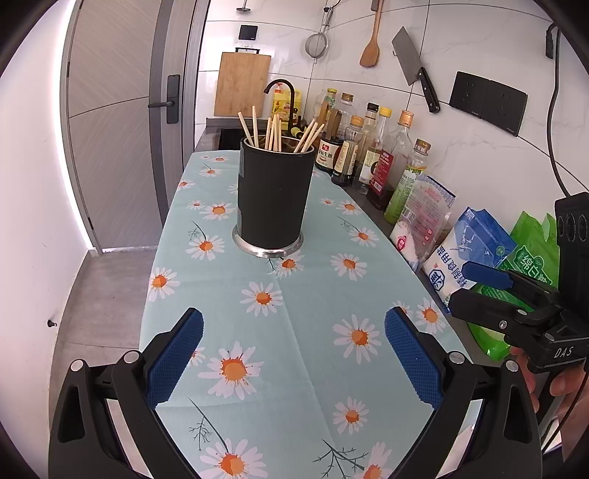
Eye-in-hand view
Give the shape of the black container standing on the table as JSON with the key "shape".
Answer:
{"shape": "cylindrical"}
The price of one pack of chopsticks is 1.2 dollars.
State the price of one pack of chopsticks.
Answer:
1.2 dollars
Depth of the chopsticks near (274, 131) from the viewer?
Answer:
322 millimetres.
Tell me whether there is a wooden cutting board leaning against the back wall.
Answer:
Yes, a wooden cutting board is leaning against the back wall.
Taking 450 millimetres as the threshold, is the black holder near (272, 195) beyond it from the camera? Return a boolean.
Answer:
False
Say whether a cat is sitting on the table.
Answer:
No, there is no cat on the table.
